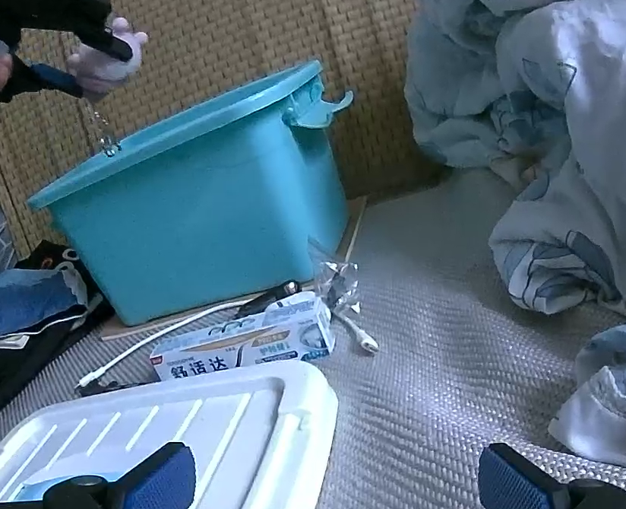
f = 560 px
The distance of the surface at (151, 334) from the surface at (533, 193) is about 0.343 m.
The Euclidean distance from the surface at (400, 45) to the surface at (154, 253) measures 0.357 m.
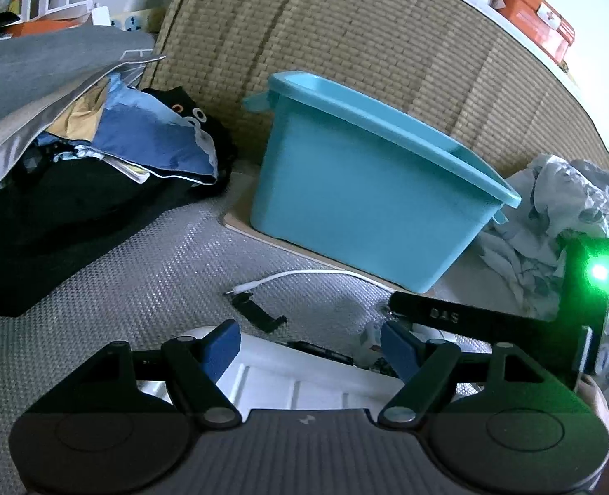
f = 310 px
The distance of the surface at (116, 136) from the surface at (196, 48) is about 0.264 m.
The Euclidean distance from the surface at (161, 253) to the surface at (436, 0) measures 0.548 m.
